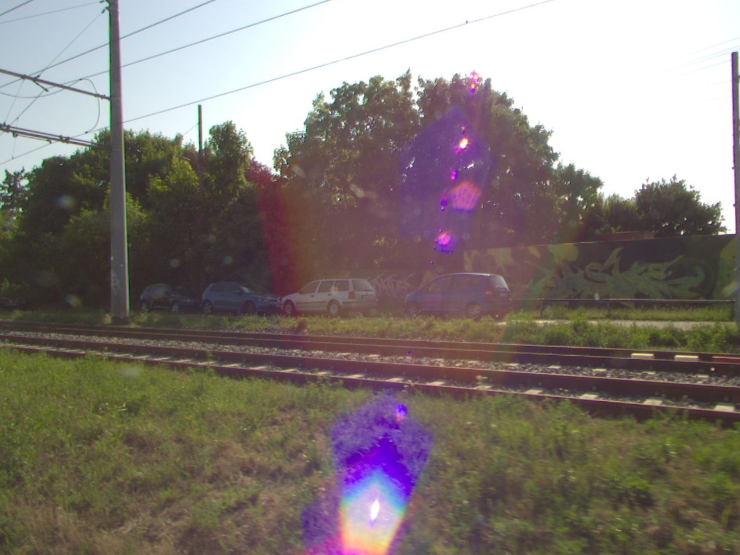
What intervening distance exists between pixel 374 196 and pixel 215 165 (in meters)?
10.8

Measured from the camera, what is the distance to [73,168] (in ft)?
141

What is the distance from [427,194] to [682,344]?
2666 centimetres

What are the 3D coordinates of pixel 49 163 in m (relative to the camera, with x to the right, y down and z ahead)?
(-22.45, -7.69, 42.60)

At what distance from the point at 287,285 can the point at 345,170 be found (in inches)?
310

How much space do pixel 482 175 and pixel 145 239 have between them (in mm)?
20141

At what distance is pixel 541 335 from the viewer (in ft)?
35.7

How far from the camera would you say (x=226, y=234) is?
2841cm

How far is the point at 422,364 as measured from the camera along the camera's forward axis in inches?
339

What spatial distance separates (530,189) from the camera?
3586 centimetres

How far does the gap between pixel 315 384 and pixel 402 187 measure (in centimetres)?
3111

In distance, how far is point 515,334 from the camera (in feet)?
36.8

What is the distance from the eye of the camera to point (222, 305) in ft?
83.9

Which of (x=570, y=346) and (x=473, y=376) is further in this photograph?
(x=570, y=346)

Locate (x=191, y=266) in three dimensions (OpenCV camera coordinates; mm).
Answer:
(-10906, -655, 36397)

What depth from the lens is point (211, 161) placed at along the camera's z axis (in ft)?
102

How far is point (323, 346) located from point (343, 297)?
10.5 meters

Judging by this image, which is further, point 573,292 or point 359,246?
point 359,246

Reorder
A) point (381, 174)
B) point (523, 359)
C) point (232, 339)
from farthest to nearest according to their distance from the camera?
point (381, 174) > point (232, 339) > point (523, 359)

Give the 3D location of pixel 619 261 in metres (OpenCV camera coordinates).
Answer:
(11.01, -0.70, 24.35)

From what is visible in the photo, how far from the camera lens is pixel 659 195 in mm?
65120

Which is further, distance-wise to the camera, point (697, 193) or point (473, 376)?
point (697, 193)

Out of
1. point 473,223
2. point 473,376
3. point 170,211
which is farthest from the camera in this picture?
point 473,223
